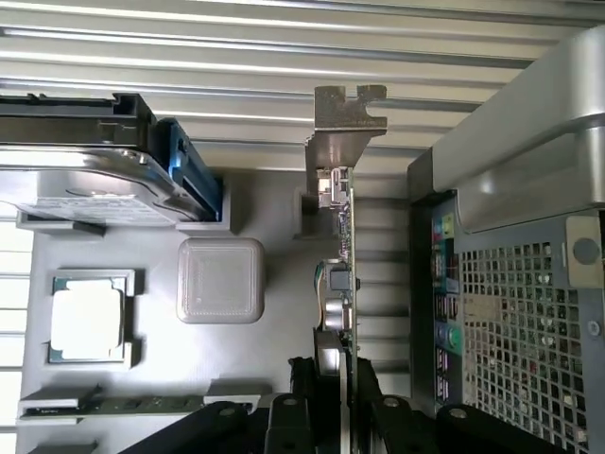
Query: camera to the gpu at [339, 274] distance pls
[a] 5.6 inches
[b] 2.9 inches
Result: a
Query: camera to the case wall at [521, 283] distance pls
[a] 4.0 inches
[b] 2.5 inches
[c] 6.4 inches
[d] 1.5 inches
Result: c
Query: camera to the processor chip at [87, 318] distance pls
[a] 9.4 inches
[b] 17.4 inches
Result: a
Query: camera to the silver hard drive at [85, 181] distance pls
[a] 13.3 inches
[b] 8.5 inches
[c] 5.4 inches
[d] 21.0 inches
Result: c
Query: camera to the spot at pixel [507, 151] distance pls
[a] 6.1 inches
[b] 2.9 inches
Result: a
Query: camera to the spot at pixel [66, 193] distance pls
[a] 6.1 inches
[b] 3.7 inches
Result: a
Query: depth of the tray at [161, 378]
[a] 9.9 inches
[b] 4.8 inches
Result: a
